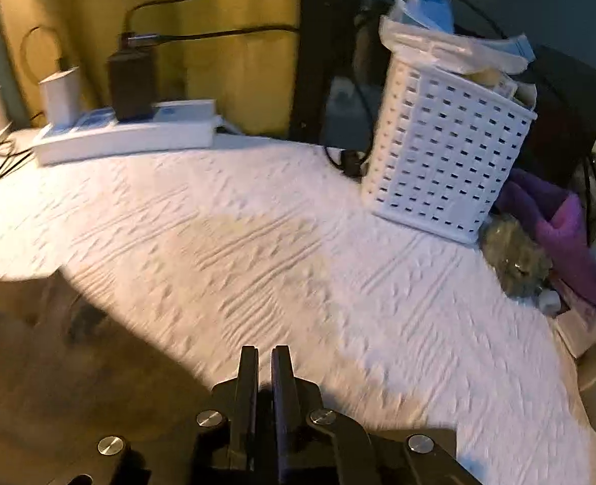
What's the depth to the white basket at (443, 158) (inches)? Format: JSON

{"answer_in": 7.2}

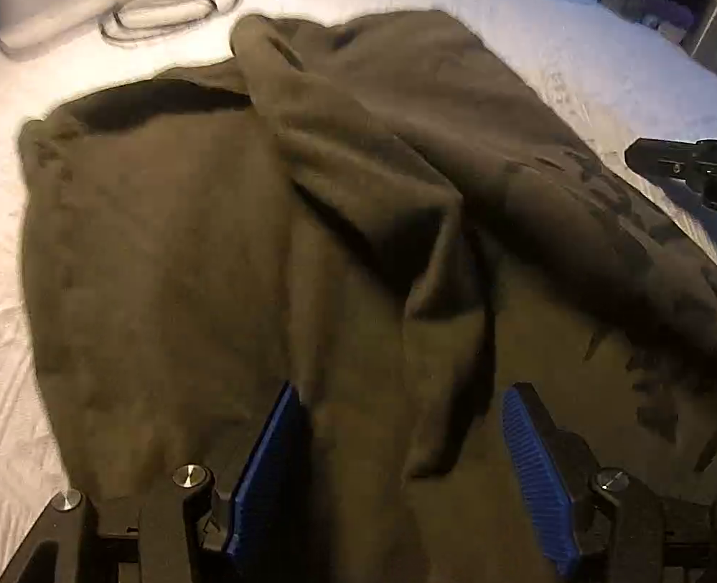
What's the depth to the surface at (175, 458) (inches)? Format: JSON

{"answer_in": 4.3}

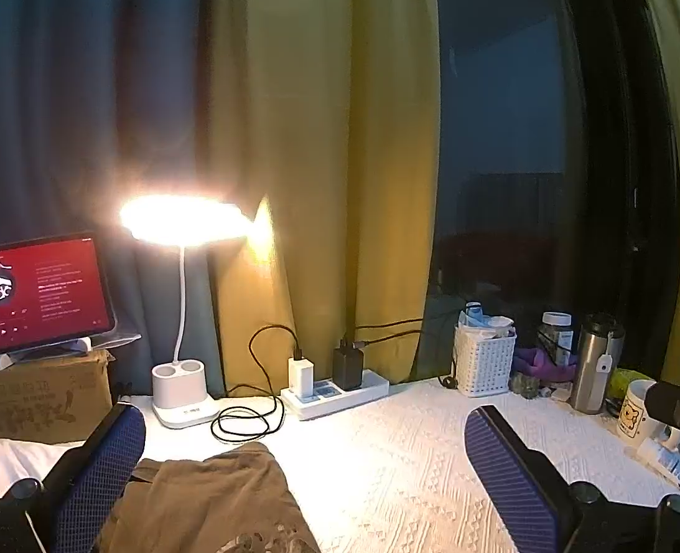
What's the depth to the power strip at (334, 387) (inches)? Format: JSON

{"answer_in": 25.5}

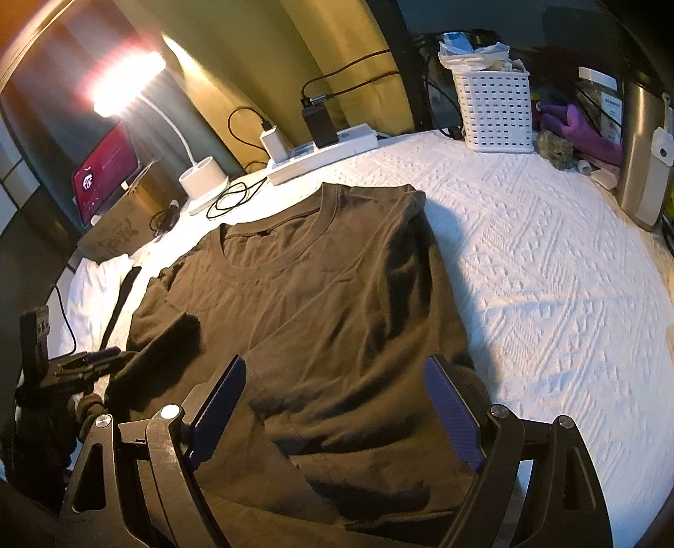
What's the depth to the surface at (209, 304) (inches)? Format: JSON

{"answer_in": 10.6}

